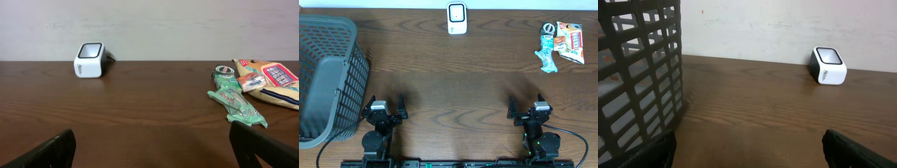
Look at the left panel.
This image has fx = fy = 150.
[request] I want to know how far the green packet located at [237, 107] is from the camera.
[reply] 12.4 inches
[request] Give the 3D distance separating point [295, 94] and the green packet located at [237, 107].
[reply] 5.3 inches
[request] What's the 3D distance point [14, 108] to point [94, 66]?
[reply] 9.3 inches
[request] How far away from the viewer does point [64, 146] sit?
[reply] 3.1 inches
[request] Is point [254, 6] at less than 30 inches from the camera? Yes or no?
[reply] yes
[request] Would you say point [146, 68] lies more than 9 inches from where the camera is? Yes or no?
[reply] yes
